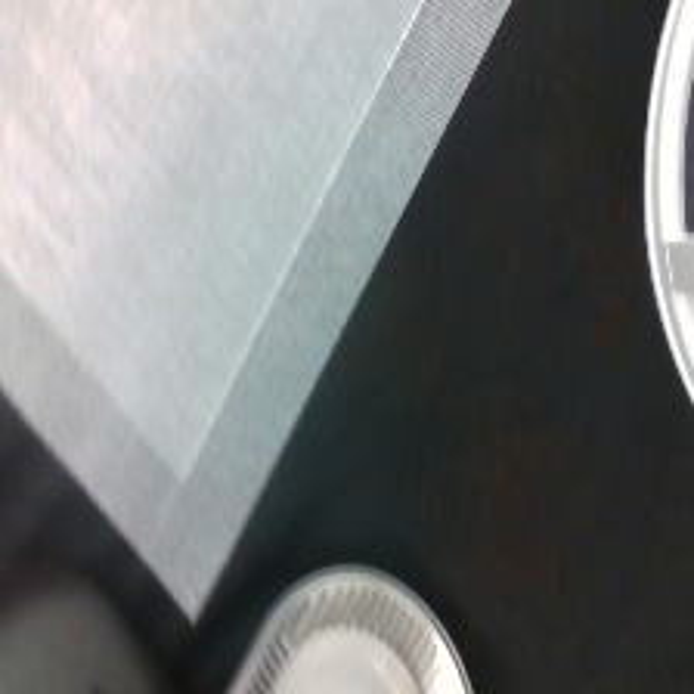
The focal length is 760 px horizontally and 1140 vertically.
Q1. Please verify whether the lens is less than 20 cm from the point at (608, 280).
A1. No.

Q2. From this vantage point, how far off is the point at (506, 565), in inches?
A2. Roughly 18.4 in.

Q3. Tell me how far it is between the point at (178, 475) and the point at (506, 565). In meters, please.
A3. Around 0.209 m, point to point.

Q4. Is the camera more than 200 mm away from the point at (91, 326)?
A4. Yes.

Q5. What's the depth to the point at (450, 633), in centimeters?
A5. It's roughly 47.1 cm from the lens.

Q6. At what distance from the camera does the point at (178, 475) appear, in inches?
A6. I'd estimate 19.1 in.

